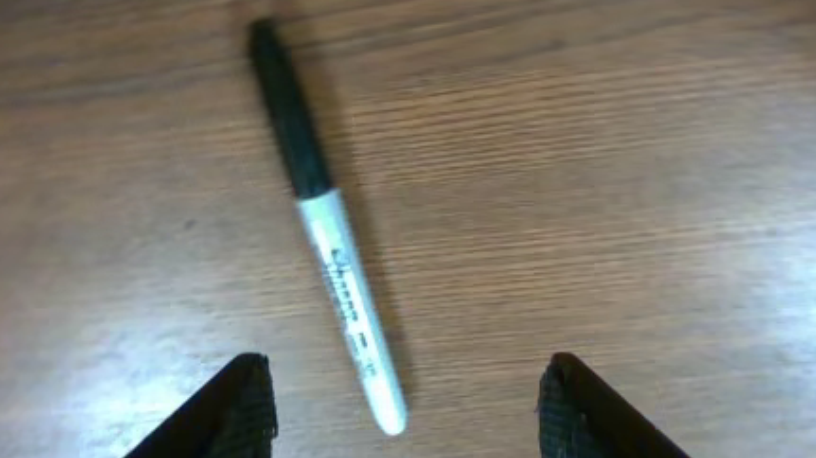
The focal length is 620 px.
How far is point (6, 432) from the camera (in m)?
0.22
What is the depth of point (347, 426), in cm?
21.0
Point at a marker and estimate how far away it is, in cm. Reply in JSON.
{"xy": [322, 211], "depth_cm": 17.7}
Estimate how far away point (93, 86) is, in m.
0.18
